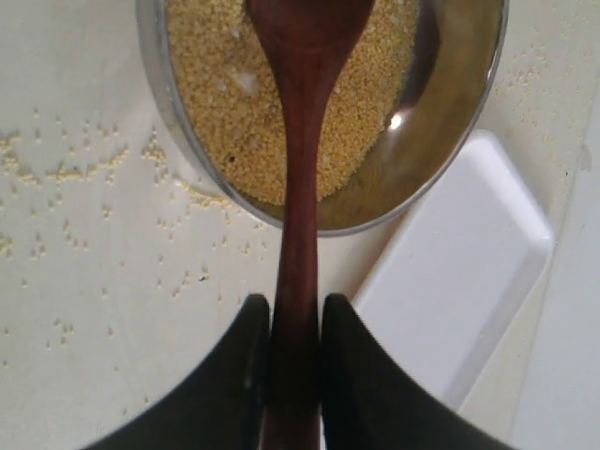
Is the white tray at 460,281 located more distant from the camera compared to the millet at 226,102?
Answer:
Yes
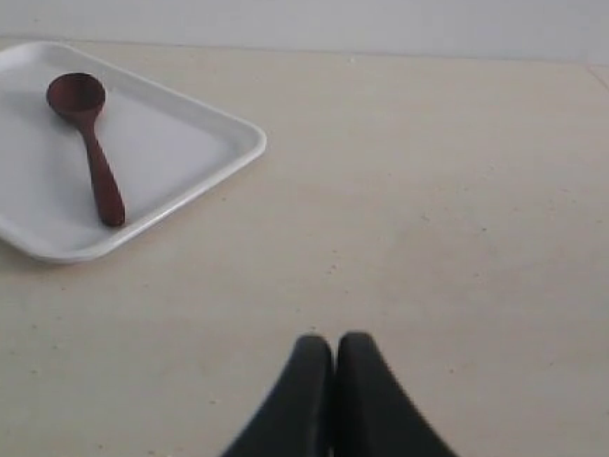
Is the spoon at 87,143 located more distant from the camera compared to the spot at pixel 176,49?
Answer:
No
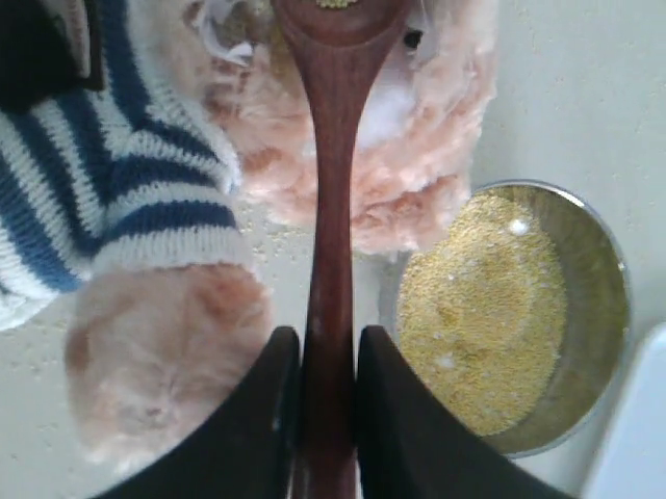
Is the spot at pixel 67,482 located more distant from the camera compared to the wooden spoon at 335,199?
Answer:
Yes
